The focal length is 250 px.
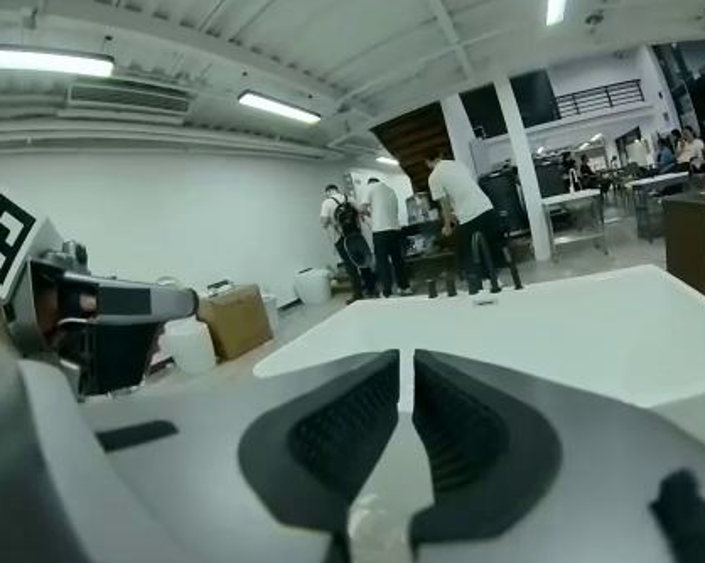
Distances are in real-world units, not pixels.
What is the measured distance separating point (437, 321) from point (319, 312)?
271.8cm

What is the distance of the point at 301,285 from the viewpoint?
170.30 inches

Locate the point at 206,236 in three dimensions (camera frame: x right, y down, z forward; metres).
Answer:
(-2.039, -0.545, 3.397)

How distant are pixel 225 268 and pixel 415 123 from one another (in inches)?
155.87

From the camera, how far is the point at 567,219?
2.922m

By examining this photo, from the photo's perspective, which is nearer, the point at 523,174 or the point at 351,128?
the point at 523,174

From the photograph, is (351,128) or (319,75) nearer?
(319,75)

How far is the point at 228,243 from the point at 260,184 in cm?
113.2

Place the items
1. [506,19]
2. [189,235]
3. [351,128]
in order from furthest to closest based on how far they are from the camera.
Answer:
[351,128]
[189,235]
[506,19]

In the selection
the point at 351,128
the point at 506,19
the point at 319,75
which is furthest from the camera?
the point at 351,128

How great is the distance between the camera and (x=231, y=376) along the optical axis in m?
2.411

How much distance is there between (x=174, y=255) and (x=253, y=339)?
149.6 centimetres

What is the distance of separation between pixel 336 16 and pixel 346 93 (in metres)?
1.494

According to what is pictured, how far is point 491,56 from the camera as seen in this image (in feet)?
7.474

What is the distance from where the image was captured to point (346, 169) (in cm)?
552.2

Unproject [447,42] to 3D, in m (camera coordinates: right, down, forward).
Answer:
(1.021, -2.803, 2.043)

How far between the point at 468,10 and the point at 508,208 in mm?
2693

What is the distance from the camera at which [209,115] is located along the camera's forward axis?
296.2 centimetres

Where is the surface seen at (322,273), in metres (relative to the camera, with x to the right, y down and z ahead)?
(-0.482, -0.117, 4.238)

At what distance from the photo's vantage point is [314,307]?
407.7cm

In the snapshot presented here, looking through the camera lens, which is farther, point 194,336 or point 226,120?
point 226,120

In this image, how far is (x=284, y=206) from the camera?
14.349 feet

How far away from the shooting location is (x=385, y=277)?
3.279 metres
